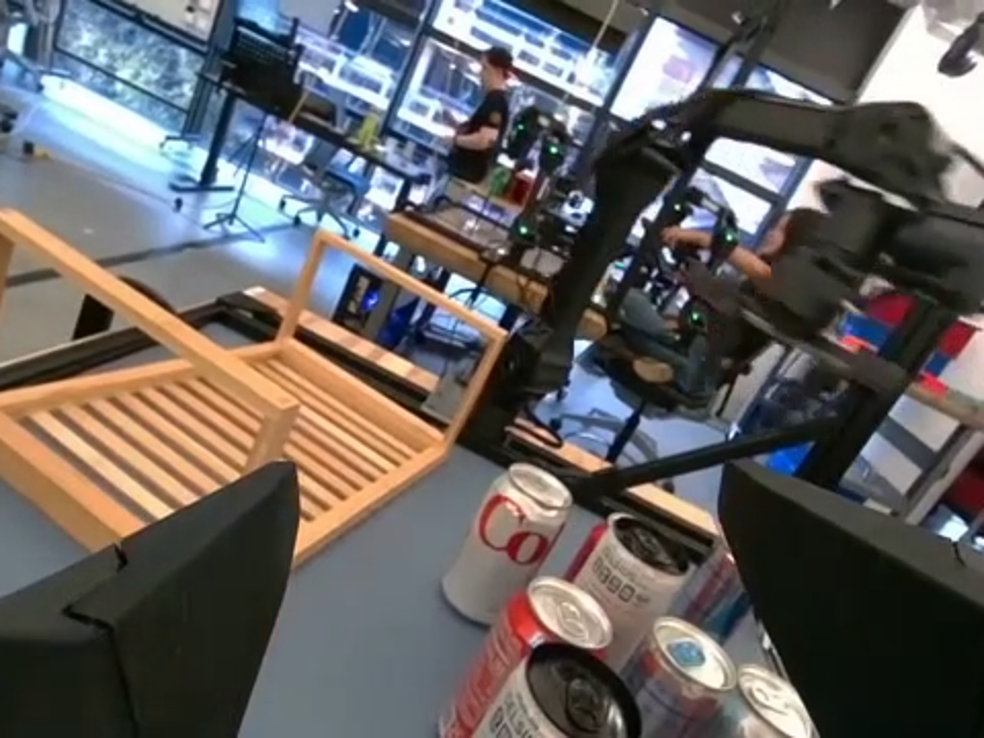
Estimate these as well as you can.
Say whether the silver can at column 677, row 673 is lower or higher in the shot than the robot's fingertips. The silver can at column 677, row 673 is lower in the shot.
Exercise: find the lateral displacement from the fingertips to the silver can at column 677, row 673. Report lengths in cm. For the silver can at column 677, row 673: 11.4 centimetres to the right.
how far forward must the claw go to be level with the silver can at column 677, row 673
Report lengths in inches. 7.4 inches or so.
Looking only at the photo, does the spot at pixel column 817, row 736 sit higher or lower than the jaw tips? In the photo, the spot at pixel column 817, row 736 appears lower than the jaw tips.
